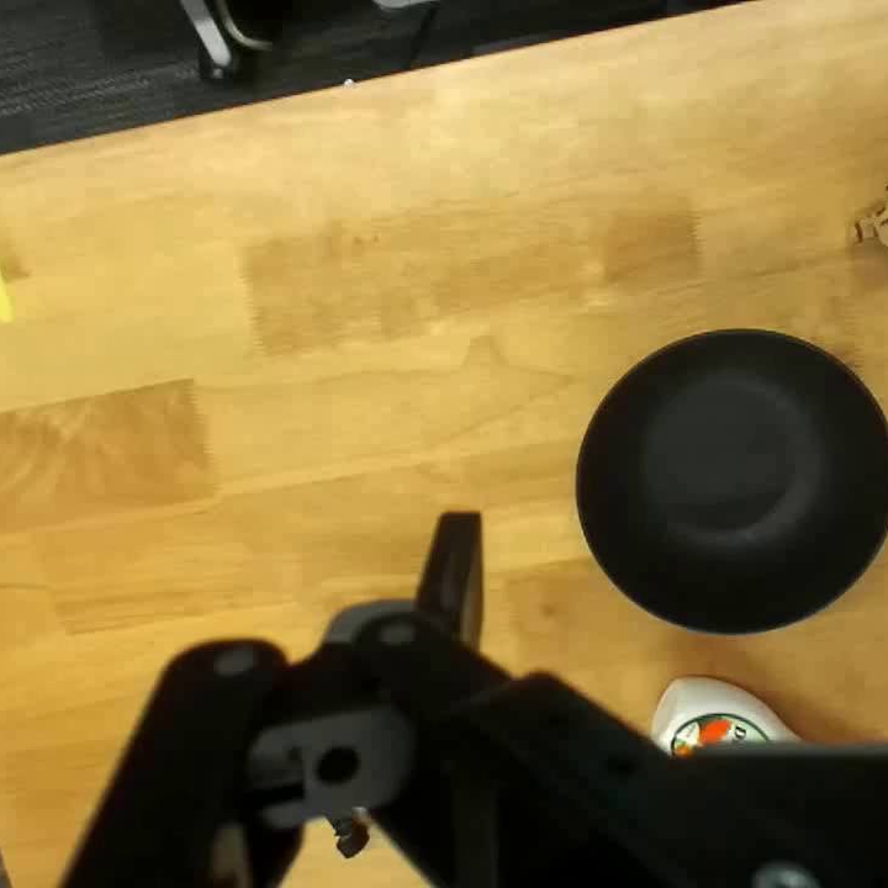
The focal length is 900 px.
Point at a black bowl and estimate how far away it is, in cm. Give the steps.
Pixel: (738, 466)
Endpoints: (736, 331), (736, 632)
Span in pixels = 632 − 331 = 301 px
True span ≈ 16.7 cm
Depth = focal length × true span ÷ span in pixels = 900 × 16.7 ÷ 301 = 49.9 cm
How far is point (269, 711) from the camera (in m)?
0.102
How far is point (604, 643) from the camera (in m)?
0.583
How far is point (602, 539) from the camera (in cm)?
51.8
